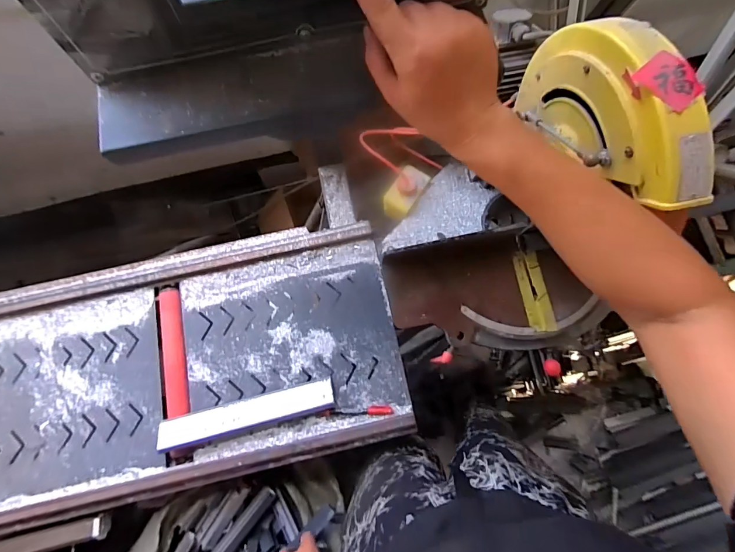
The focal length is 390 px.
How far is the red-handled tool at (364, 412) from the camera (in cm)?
71.1
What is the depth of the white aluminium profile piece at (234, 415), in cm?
70.8
